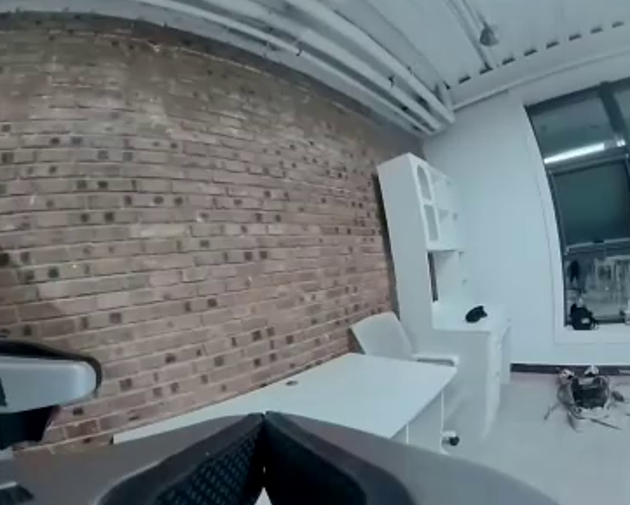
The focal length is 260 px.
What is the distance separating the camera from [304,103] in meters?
1.61

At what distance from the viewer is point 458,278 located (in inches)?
88.55

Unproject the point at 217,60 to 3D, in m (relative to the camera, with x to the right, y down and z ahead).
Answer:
(-0.472, -1.040, 1.198)

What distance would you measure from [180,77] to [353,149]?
1234 mm

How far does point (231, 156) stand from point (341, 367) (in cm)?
113.7

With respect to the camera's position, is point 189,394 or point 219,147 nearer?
point 189,394

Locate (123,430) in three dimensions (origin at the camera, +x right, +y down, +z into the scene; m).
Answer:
(-0.643, 0.609, 0.628)

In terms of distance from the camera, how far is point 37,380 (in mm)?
94

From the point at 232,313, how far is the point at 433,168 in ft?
6.44

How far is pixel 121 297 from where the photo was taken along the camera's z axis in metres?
0.73

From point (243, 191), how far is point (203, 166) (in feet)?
0.69

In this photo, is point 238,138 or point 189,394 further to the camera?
point 238,138

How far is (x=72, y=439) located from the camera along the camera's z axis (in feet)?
1.64

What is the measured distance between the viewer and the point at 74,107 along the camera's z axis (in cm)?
69.0

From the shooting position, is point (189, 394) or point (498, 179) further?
point (498, 179)

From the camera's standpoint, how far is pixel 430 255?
7.894 feet

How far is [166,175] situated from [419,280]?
159.7 cm

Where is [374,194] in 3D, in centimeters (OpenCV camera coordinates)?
(44.4, -42.9, 198.1)

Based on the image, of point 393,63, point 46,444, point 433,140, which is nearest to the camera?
point 46,444

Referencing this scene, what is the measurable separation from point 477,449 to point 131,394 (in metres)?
1.97

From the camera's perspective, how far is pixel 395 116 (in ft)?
8.18

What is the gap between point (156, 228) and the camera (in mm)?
863

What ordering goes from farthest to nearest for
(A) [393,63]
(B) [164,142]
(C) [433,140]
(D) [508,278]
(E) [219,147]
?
(C) [433,140], (D) [508,278], (A) [393,63], (E) [219,147], (B) [164,142]
